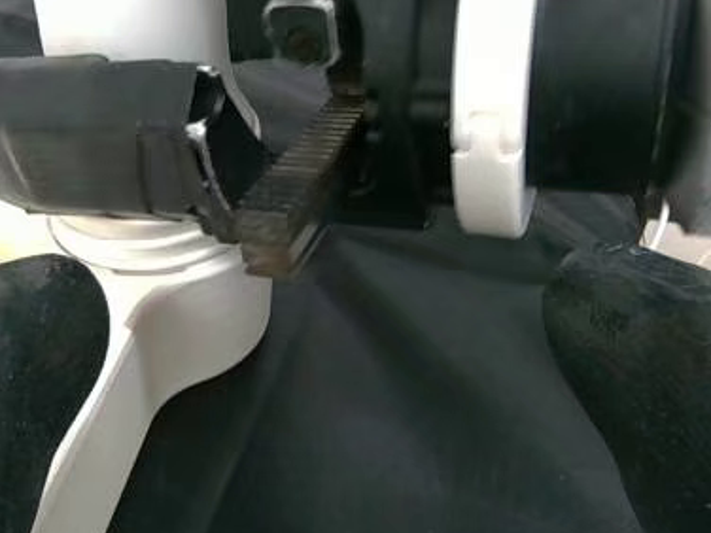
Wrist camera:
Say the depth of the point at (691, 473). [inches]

Roughly 2.9 in

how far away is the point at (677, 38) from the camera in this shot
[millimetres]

Roughly 99 mm

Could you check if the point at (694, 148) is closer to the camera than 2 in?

No

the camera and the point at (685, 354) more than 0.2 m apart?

No

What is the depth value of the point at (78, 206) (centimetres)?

Roughly 11.8 cm

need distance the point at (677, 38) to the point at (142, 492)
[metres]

Roughly 0.125 m

